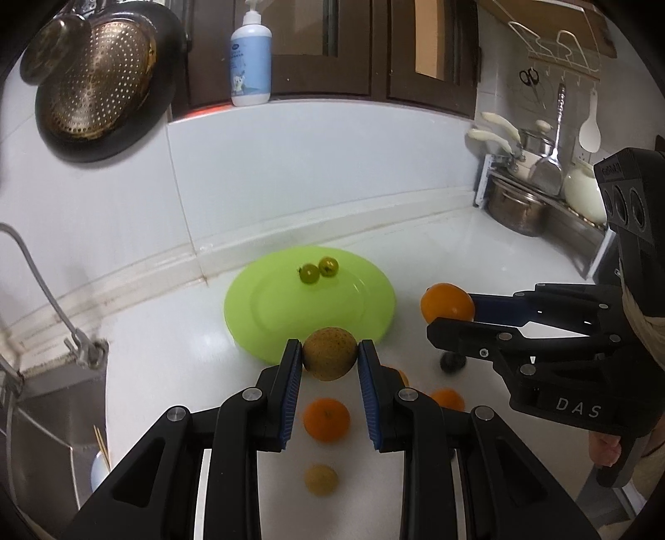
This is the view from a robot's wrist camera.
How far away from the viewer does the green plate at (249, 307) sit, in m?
0.311

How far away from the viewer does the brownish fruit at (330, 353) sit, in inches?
4.1

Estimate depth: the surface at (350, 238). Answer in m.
0.466

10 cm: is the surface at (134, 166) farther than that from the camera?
yes

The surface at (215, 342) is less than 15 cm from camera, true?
no

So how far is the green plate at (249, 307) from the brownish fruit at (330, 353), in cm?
23.0

